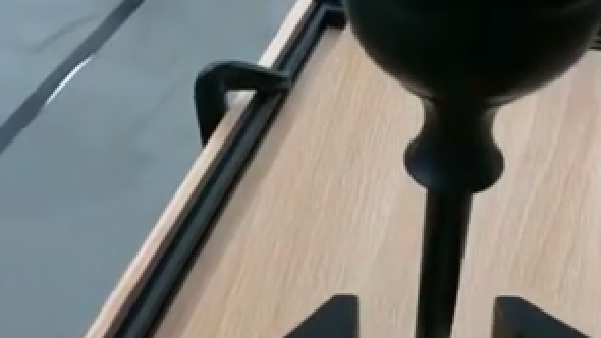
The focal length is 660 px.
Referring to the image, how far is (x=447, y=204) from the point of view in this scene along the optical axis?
0.084 metres

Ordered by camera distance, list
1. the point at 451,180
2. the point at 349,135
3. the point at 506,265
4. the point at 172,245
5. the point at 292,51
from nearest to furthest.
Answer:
the point at 451,180 < the point at 506,265 < the point at 349,135 < the point at 172,245 < the point at 292,51

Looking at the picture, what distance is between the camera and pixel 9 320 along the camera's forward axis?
5.077 ft

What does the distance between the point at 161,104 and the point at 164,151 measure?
21.5 centimetres

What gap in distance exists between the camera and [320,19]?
64.3 cm

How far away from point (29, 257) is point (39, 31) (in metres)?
1.056

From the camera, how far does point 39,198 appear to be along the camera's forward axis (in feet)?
6.003

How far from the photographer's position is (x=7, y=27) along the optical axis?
2467 millimetres

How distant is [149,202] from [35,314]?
1.309 ft

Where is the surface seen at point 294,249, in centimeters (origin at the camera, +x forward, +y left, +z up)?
(30.6, 0.2, -3.8)

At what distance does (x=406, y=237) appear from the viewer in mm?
306

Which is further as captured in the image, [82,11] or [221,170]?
[82,11]

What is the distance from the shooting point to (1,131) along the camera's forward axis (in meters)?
2.041

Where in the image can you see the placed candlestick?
[436, 304]

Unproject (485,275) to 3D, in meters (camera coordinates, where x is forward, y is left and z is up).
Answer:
(0.281, -0.082, -0.047)

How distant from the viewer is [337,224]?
31.6 centimetres

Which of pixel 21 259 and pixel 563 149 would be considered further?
pixel 21 259

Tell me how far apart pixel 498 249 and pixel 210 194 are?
0.910 feet
